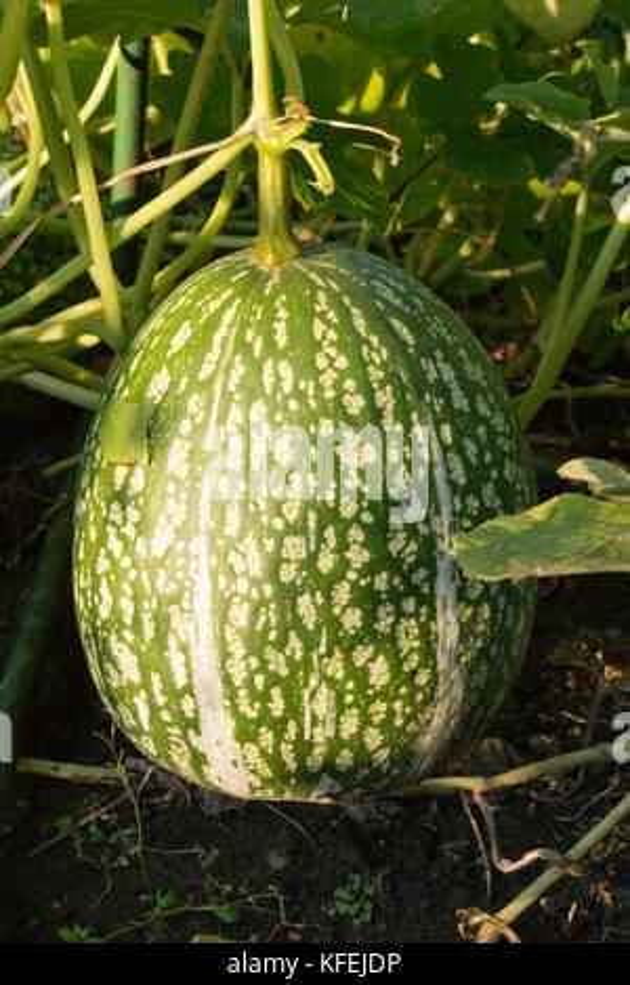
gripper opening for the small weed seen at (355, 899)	3.0cm.
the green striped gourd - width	22.2cm.
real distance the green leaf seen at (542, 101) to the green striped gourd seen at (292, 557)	26.6cm.
